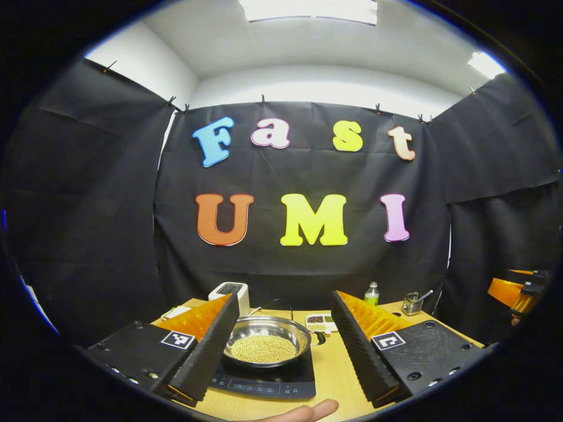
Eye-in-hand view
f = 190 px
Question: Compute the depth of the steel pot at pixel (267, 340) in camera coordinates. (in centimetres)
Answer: 44.1 cm

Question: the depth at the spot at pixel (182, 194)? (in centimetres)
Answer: 97.6 cm

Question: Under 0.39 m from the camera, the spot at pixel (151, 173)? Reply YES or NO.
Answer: NO

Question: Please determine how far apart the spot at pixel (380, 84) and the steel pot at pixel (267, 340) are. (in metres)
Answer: 2.186 m

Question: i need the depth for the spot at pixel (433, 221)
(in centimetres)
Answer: 83.9 cm

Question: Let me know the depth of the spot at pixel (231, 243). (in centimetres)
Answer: 92.8 cm

